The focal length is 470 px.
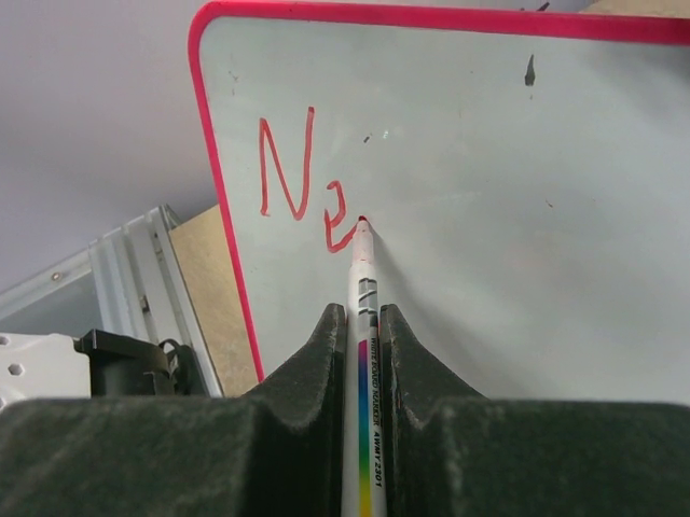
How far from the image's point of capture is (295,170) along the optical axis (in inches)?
7.91

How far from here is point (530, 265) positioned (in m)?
0.158

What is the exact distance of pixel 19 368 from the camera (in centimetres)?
23.9

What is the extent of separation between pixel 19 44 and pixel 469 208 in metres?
0.416

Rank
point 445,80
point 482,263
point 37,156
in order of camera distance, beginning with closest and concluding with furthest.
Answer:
1. point 445,80
2. point 482,263
3. point 37,156

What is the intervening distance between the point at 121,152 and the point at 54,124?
6.3cm

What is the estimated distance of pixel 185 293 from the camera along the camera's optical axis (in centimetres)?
48.7

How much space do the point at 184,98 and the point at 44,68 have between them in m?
0.118

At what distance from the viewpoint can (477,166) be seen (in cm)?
15.2

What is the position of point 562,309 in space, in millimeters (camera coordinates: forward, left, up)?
(159, -76, -18)

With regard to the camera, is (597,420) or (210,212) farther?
(210,212)

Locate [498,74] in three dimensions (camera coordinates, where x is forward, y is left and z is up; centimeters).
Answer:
(13.5, -4.5, 5.4)

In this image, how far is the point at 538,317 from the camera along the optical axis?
166 mm

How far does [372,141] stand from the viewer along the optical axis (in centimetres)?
17.1

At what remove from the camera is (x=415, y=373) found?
0.297 feet

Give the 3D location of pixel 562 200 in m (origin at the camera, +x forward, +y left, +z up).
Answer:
(0.141, -0.067, 0.018)

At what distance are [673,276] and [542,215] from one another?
41mm

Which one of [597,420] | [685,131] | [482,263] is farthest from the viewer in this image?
[482,263]

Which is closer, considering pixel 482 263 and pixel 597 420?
pixel 597 420

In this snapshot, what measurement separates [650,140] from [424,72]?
68mm

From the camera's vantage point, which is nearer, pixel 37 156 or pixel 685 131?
pixel 685 131

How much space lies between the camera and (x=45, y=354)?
0.826 feet

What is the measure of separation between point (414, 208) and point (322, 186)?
0.141 feet
